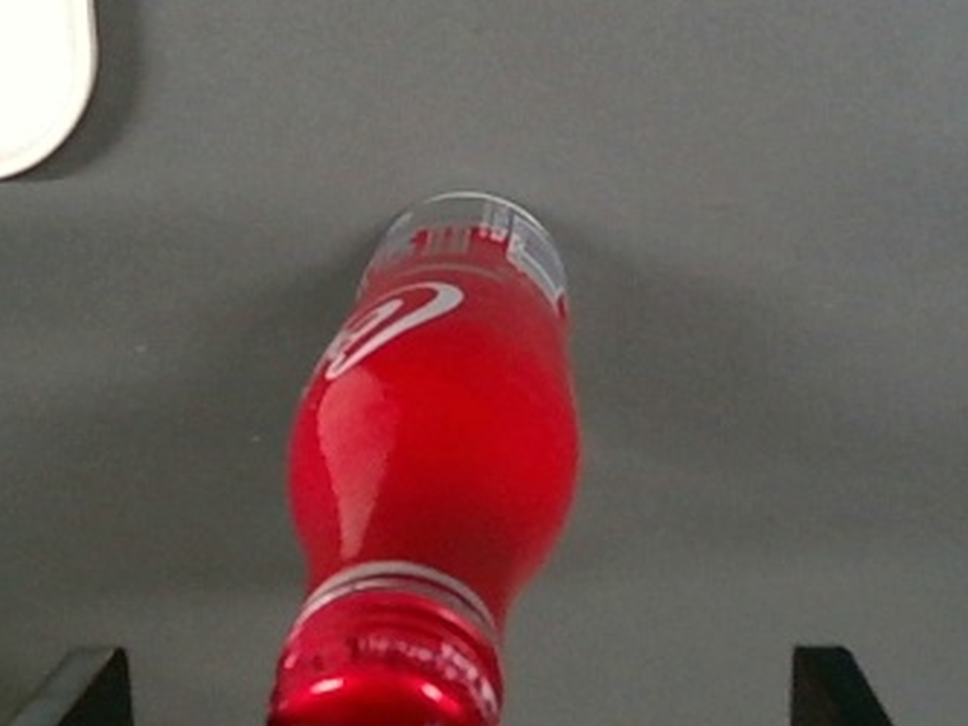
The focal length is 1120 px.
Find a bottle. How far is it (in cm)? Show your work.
Position in the image: (431, 460)
Endpoints: (290, 482), (544, 555)
Size in pixels = √((544 − 290)² + (555 − 482)²) = 264 px
True size ≈ 4.1 cm
Depth = focal length × true size ÷ size in pixels = 1120 × 4.1 ÷ 264 = 17.4 cm
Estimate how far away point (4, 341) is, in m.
0.298
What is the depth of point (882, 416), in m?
0.309
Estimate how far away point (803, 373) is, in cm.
30.5
